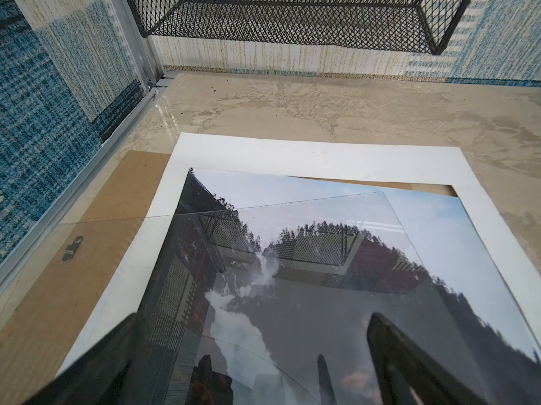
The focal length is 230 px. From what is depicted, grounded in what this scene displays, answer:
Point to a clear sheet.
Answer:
(329, 224)

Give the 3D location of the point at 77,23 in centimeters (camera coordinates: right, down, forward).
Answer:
(-25.0, -21.8, 27.2)

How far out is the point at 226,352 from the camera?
0.14 meters

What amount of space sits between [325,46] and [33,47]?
0.38m

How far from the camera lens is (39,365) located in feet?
0.45

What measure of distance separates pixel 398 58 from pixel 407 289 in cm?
34.9

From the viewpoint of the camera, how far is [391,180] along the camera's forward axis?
0.755 ft

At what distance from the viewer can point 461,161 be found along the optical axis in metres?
0.25

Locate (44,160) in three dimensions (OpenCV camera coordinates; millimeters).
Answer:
(-274, -48, 256)

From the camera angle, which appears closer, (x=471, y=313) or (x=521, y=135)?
(x=471, y=313)

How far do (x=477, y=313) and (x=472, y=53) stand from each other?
373 millimetres

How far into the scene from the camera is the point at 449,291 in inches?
6.66

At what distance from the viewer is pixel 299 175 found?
23.2 cm

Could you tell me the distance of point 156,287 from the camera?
167mm

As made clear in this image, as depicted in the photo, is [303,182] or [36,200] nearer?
[303,182]

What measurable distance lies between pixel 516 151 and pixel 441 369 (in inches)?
12.05

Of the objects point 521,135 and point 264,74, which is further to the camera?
point 264,74

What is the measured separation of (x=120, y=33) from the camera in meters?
0.34
